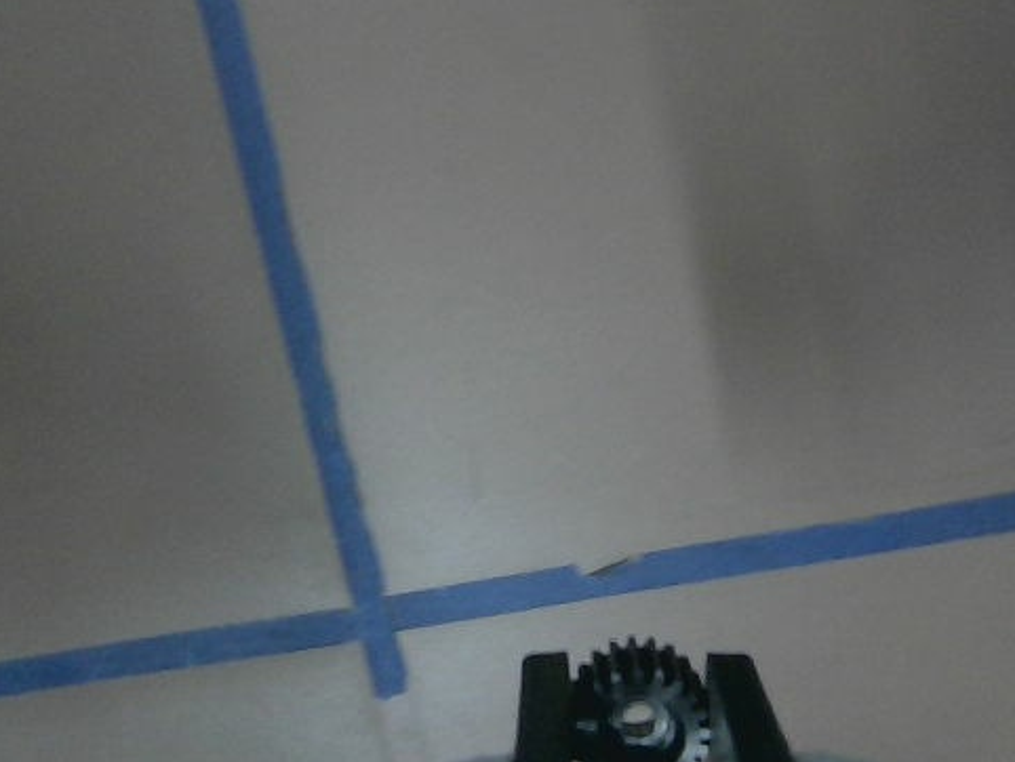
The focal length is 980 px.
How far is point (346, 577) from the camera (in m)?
0.25
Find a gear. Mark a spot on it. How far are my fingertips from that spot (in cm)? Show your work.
Where the fingertips would meet: at (636, 716), depth ≈ 16.0 cm
Gear: at (641, 712), depth ≈ 14.5 cm
Forward = object depth - fingertip depth = 14.5 - 16.0 = -1.5 cm
Right of the fingertips ≈ 0.0 cm
Down from the fingertips ≈ -0.6 cm
Straight-line distance = √(forward² + right² + down²) = √((-1.5)² + 0.0² + (-0.6)²) = 1.6 cm
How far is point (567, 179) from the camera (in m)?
0.23
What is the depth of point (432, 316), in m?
0.24
